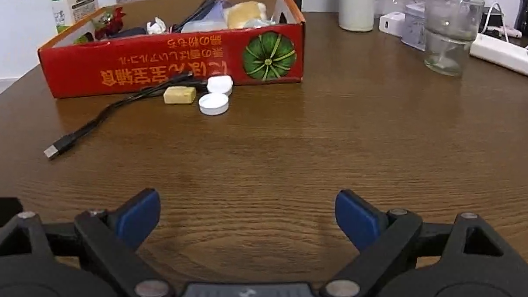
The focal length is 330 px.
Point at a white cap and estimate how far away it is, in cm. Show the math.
Position in the image: (212, 104)
Edges: (199, 104), (228, 104)
Span in the image = 228 - 199 = 29 px
Physical span ≈ 3.0 cm
Depth = focal length * physical span / span in the image = 330 * 3.0 / 29 = 34.1 cm
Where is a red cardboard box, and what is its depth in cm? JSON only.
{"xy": [263, 55], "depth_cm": 34.6}
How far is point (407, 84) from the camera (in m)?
0.359
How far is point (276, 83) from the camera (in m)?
0.371
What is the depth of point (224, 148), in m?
0.275
